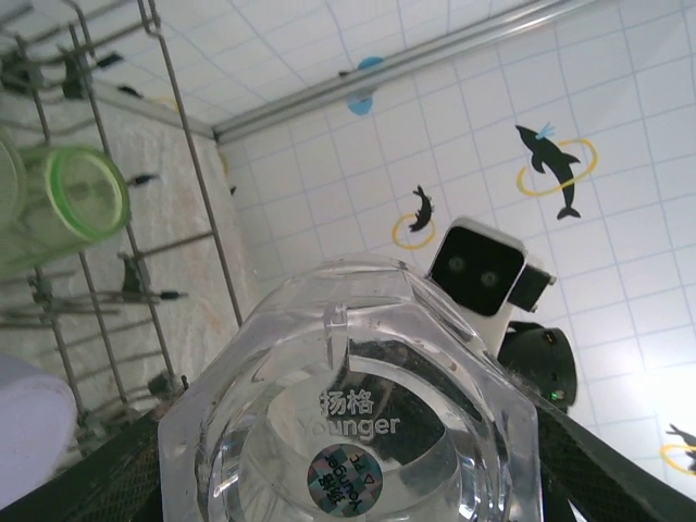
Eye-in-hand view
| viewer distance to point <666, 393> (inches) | 29 |
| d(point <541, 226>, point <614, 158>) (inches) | 6 |
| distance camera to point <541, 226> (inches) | 29 |
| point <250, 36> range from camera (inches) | 22 |
